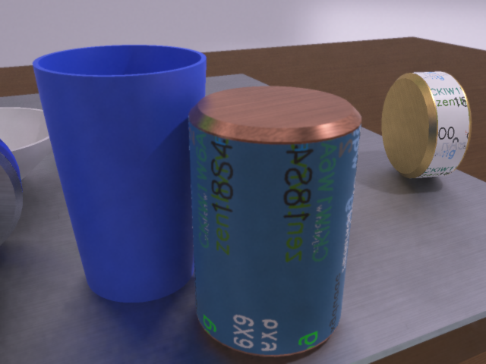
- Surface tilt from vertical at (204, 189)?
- 0°
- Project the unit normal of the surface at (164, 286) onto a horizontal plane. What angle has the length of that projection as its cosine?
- 6°
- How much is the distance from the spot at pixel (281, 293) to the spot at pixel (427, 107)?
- 0.224m
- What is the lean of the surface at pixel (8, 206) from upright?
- 0°
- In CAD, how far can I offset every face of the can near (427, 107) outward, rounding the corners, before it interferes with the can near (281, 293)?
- 0.152m
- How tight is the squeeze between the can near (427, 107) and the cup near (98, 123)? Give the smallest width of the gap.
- 0.187m
